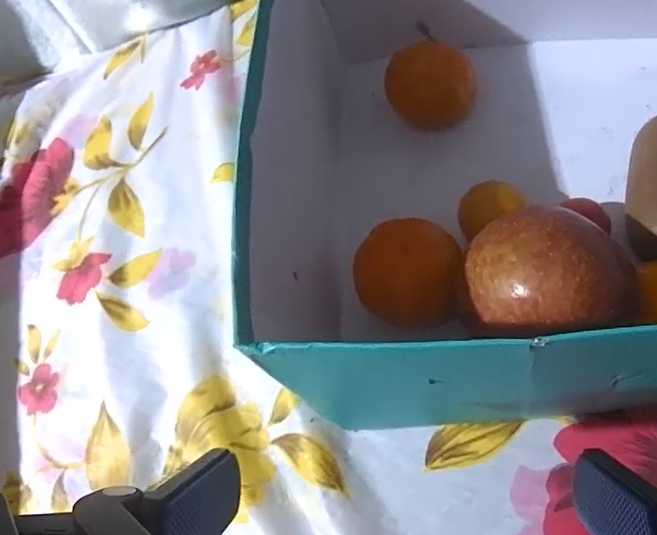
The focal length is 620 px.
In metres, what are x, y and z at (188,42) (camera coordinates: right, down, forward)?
(-0.094, -0.147, 0.385)

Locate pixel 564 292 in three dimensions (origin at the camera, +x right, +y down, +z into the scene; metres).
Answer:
(0.078, 0.008, 0.195)

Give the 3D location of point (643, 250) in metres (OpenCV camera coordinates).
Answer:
(0.129, -0.008, 0.233)

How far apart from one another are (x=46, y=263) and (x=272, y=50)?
199mm

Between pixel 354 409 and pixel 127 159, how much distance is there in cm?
22.1

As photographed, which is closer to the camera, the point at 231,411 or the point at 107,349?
the point at 231,411

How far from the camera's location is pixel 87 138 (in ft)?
1.229

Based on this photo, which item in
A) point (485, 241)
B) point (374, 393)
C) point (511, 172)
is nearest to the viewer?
point (374, 393)

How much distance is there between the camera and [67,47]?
1.370 feet

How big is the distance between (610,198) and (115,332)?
250 millimetres

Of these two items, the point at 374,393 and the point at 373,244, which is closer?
the point at 374,393

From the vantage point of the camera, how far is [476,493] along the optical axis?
0.751 ft

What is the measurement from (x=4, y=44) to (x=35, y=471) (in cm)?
30.9

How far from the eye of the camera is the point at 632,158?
0.246 meters

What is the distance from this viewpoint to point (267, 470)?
0.834 ft

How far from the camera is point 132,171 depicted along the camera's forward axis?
0.349 m

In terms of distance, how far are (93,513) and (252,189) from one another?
12.5 cm

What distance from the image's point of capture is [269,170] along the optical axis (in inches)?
8.41

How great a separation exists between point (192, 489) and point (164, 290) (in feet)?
0.660

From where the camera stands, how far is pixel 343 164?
30.8 centimetres

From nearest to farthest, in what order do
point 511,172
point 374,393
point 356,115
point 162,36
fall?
1. point 374,393
2. point 511,172
3. point 356,115
4. point 162,36

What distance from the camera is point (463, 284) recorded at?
8.60 inches

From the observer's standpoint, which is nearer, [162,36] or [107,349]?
[107,349]
